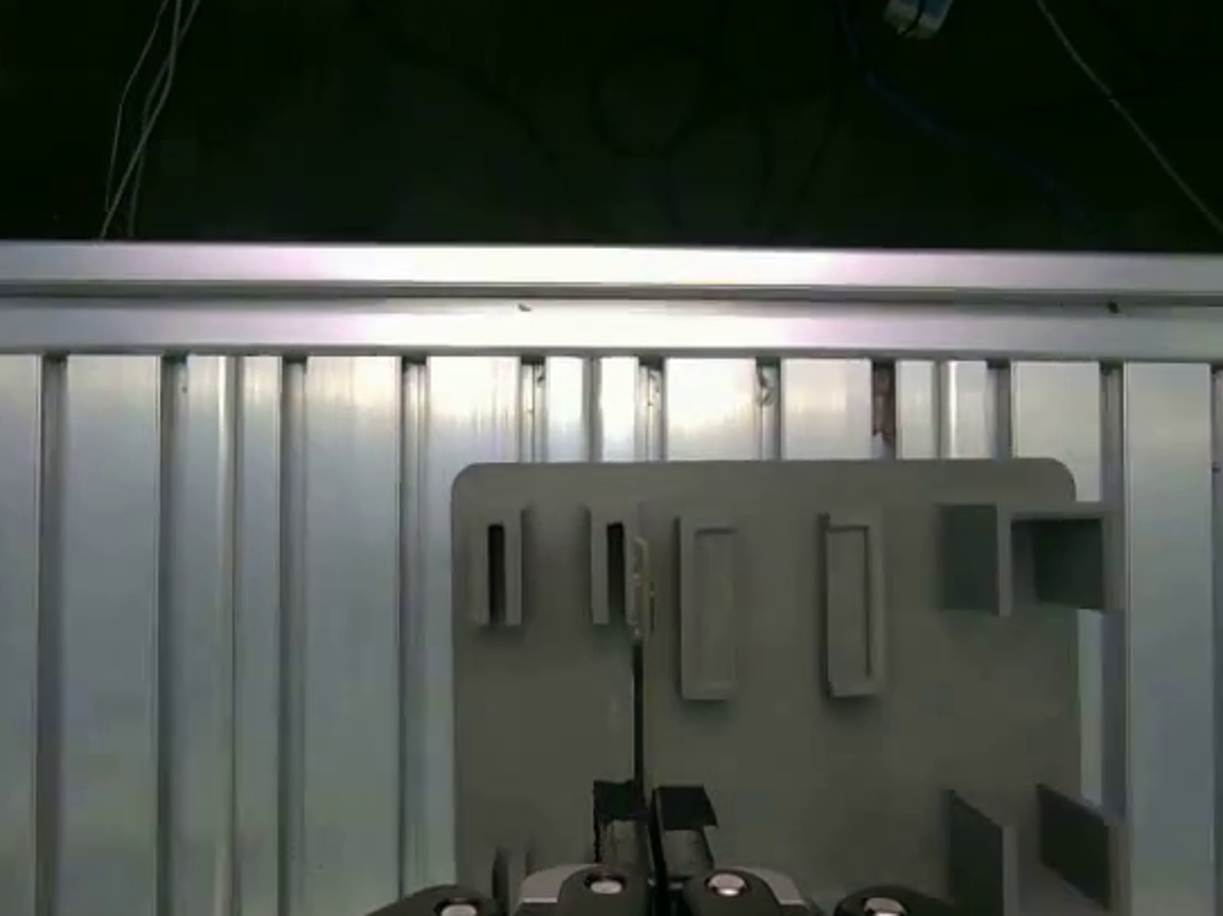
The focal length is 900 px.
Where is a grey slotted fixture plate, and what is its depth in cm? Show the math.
Pixel: (876, 734)
Edge pixels: (457, 701), (1077, 698)
Size in pixels = √((1077 − 457)² + (701 − 698)²) = 620 px
Actual size ≈ 20.6 cm
Depth = focal length × actual size ÷ size in pixels = 900 × 20.6 ÷ 620 = 29.9 cm
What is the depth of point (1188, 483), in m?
0.307
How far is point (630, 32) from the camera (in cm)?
113.5
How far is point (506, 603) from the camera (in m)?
0.268
